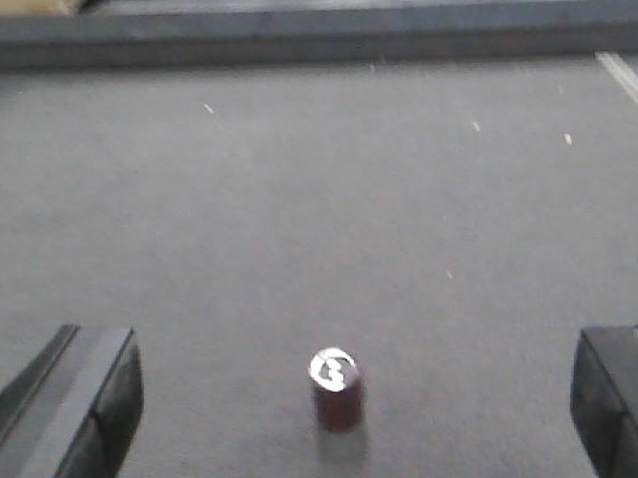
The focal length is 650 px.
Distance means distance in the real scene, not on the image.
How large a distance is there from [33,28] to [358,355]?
615mm

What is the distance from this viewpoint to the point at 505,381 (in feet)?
1.387

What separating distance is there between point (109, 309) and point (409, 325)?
22.4 cm

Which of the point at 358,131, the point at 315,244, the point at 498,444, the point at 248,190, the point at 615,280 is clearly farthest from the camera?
the point at 358,131

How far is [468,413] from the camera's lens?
0.406m

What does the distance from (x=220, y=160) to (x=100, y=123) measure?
0.546ft

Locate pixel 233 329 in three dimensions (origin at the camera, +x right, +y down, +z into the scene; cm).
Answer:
(-6.1, 6.5, 47.7)

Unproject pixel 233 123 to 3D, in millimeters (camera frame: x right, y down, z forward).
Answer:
(-93, -127, 710)

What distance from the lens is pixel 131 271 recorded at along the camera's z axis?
533mm

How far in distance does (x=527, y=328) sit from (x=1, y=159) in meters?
0.540

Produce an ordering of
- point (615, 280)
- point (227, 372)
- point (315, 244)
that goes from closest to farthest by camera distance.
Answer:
point (227, 372) < point (615, 280) < point (315, 244)

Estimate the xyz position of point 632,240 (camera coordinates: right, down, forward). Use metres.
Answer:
(0.255, 0.001, 0.518)

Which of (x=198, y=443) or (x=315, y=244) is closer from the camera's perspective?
(x=198, y=443)

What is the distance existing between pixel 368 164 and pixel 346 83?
0.594ft

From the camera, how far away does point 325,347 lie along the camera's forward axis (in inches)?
17.96

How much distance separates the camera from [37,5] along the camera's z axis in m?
0.832

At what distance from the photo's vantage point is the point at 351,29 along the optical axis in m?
0.784

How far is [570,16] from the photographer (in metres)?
0.759

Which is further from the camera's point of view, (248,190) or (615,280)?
(248,190)

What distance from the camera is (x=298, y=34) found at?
79.1 cm

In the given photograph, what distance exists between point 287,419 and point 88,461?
13.00 inches

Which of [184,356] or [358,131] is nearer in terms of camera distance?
[184,356]

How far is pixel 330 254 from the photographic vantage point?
531 millimetres
